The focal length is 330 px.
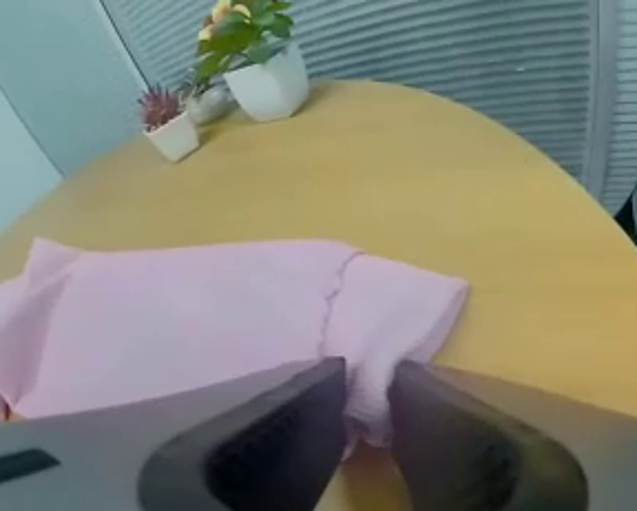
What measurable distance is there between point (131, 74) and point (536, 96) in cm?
103.8

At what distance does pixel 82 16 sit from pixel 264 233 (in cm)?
105.1

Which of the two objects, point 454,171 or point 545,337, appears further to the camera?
point 454,171

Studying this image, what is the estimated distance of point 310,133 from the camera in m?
0.294

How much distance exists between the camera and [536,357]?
0.334 ft

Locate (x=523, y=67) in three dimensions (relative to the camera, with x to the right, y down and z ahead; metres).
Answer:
(0.373, -0.341, 0.479)

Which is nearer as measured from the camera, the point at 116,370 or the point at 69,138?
the point at 116,370

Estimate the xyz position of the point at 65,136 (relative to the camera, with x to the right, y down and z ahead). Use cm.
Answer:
(-111.5, -46.6, 124.5)

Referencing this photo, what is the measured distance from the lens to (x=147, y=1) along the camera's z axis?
649 mm

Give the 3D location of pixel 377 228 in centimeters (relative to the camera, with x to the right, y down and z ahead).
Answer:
(3.1, -1.4, 17.7)

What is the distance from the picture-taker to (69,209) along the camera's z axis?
42.8 centimetres

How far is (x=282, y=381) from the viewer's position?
10.1cm

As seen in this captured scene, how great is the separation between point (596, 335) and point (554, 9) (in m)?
0.595

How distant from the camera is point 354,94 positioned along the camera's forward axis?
33.0 cm

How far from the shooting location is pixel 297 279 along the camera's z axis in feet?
0.514

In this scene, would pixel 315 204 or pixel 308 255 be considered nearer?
pixel 308 255

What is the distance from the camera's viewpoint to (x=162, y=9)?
2.150 ft

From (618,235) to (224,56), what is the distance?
36.8cm

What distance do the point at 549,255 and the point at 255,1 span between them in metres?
0.339

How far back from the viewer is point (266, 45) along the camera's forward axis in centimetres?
29.4

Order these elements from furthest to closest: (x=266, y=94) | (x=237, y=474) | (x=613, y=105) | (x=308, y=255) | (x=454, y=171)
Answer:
(x=613, y=105)
(x=266, y=94)
(x=454, y=171)
(x=308, y=255)
(x=237, y=474)

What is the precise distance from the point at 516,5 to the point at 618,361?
1.967 ft

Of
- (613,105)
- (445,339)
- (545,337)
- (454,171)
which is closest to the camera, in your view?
(545,337)
